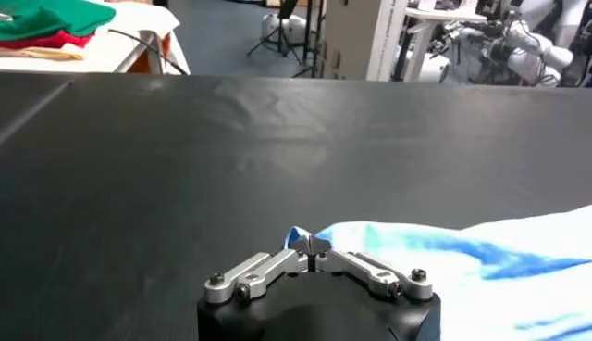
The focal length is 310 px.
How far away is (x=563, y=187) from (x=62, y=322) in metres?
0.48

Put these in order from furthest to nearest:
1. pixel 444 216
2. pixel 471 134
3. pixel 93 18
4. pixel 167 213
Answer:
pixel 93 18 > pixel 471 134 > pixel 444 216 > pixel 167 213

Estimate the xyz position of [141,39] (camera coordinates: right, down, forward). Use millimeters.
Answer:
(-365, -311, 712)

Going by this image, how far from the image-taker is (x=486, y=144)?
0.41 metres

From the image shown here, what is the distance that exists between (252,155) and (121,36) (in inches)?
20.49

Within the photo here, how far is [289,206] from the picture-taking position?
0.930 feet

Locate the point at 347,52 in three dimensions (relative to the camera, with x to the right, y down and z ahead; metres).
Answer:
(0.245, -0.570, 1.456)

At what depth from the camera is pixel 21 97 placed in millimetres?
397

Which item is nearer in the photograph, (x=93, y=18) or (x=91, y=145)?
(x=91, y=145)

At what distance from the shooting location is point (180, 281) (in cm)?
21.4

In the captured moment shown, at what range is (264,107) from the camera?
434 millimetres

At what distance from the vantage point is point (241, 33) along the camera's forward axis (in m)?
3.72

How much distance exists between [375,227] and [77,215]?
251 mm

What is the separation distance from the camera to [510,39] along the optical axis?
146.4 centimetres

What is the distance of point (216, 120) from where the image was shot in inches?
15.52

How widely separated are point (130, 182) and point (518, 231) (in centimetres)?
35.3

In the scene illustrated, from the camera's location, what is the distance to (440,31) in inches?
82.07

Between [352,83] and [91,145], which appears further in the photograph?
[352,83]

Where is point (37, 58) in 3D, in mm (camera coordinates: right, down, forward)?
(-428, -185, 497)

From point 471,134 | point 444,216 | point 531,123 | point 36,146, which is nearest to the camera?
point 444,216

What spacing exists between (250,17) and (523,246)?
16.126 feet

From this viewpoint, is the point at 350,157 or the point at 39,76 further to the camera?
the point at 39,76

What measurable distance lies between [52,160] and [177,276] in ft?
0.67
